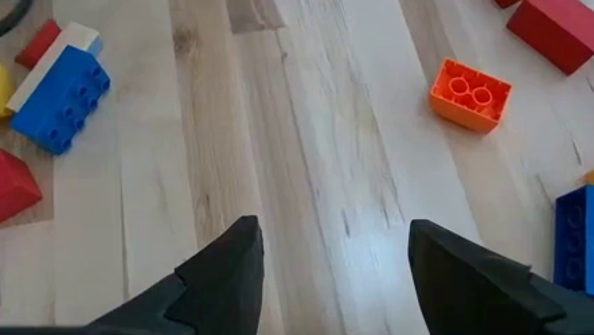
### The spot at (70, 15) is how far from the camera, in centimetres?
around 32.9 centimetres

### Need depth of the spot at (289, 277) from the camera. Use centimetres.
around 26.8 centimetres

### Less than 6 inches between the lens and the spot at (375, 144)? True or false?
false

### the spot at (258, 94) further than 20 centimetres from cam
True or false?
true

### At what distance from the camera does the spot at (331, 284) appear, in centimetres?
around 26.7 centimetres

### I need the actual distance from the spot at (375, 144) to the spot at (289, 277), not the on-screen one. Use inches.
around 4.1 inches

